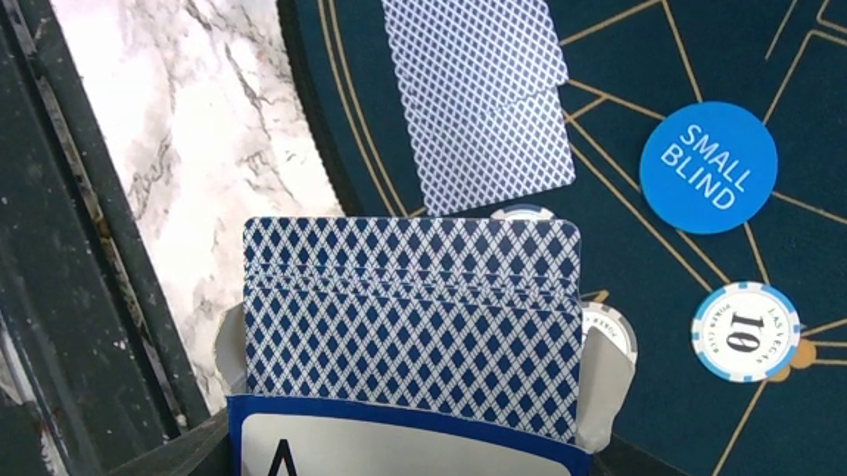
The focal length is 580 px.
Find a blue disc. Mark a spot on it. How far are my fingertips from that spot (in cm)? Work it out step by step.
Where the fingertips would meet: pixel (407, 395), depth ≈ 14.9 cm
Blue disc: pixel (709, 167), depth ≈ 22.2 cm
Ahead = object depth − fingertip depth = 22.2 − 14.9 = 7.3 cm
Right of the fingertips ≈ 11.4 cm
Down from the fingertips ≈ -7.8 cm
Straight-line distance = √(ahead² + right² + down²) = √(7.3² + 11.4² + (-7.8)²) = 15.6 cm
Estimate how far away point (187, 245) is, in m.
0.276
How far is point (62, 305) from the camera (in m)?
0.293
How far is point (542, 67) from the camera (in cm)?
23.3
